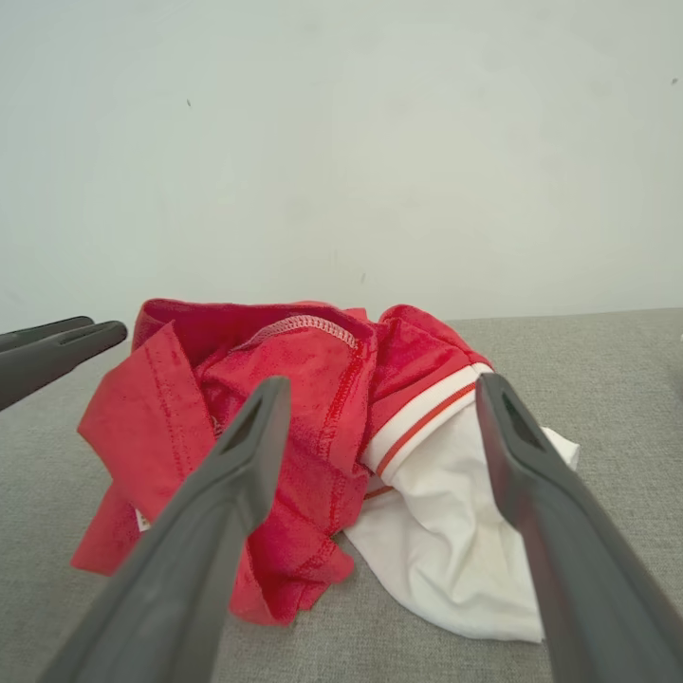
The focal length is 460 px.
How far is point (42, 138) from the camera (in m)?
0.593
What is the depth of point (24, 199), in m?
0.636
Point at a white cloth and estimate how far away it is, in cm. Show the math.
Location: (434, 539)
Edges: (394, 418), (467, 637)
Size in pixels = √((467 − 394)² + (637 − 418)²) = 231 px
Physical size ≈ 9.6 cm
Depth = focal length × physical size ÷ size in pixels = 460 × 9.6 ÷ 231 = 19.1 cm
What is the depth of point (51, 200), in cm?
63.3
